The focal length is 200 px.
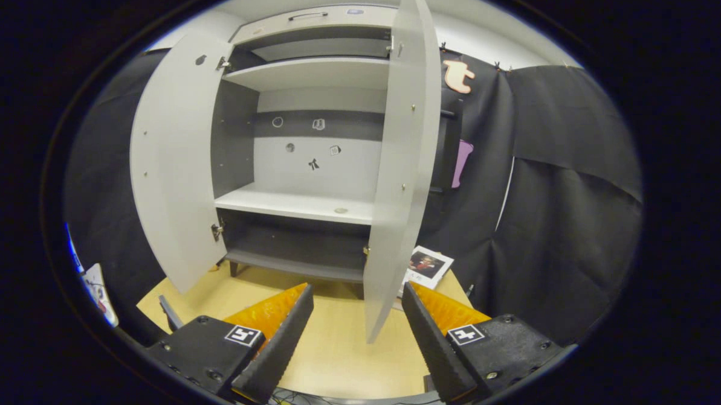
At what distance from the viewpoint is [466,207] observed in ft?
3.184

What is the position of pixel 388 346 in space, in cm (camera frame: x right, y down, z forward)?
(8.0, 43.3, 37.8)

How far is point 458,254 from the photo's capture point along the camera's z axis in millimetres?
1052

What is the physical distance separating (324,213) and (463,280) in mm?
1165

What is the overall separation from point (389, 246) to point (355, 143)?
17.58 inches

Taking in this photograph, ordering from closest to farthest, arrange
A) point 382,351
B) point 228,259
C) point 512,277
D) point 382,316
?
point 382,316, point 382,351, point 228,259, point 512,277

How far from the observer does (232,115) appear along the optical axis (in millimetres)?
442

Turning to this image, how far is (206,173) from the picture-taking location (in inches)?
15.59

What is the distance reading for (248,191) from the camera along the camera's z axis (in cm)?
55.5

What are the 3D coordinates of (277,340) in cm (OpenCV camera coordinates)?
(-3.9, 7.5, 6.4)

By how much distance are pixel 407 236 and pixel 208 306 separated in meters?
0.696

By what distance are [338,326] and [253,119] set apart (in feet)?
2.663

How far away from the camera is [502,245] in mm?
892

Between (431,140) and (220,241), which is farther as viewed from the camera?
(220,241)

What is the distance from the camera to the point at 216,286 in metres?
0.506

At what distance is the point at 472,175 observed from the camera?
3.011ft

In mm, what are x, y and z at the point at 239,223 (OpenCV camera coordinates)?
(-423, 77, 579)

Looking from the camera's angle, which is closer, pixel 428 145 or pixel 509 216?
pixel 428 145

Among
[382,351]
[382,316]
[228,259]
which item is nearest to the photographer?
[382,316]

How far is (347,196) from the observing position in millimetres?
606

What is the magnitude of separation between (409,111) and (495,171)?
0.984 m

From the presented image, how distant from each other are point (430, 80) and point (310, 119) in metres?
0.532

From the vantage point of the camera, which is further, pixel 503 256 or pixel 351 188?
pixel 503 256
